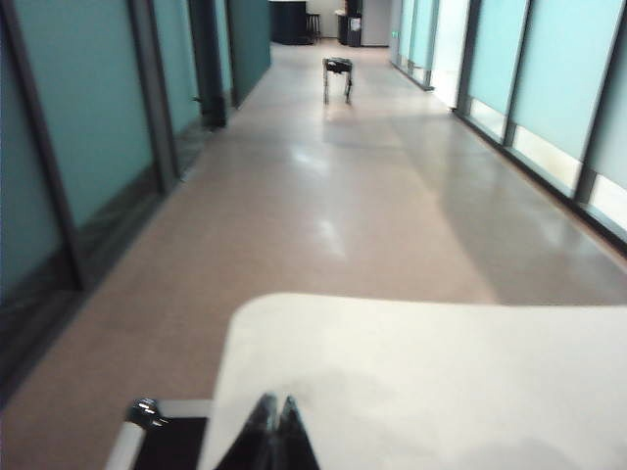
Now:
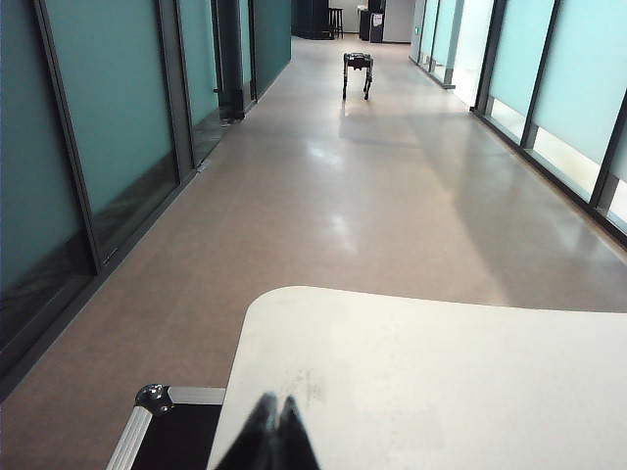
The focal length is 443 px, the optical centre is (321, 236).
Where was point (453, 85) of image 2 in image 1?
[432, 87]
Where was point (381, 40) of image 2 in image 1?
[360, 44]
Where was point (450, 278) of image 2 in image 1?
[437, 278]
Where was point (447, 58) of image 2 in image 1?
[425, 60]
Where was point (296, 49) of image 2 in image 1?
[275, 55]
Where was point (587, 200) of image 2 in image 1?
[568, 195]
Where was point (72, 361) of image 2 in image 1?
[61, 379]
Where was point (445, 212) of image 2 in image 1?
[430, 213]
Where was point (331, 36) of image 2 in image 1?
[310, 41]
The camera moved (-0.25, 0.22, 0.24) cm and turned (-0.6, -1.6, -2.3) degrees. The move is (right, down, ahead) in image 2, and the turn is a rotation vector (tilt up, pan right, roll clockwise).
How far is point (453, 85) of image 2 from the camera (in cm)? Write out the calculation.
Same point in image 1: (432, 87)
Lens distortion: small
Corrected for the turn = (432, 87) rotated by (0.6, 1.6, 2.3) degrees = (452, 86)
Parallax in x = 452 − 453 = -1 px, too small to triangulate
Depth ≈ 381.2 cm
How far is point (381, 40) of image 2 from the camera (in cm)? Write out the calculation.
Same point in image 1: (360, 44)
Lens distortion: small
Corrected for the turn = (360, 44) rotated by (0.6, 1.6, 2.3) degrees = (381, 40)
Parallax in x = 381 − 381 = 0 px, too small to triangulate
Depth ≈ 568.2 cm
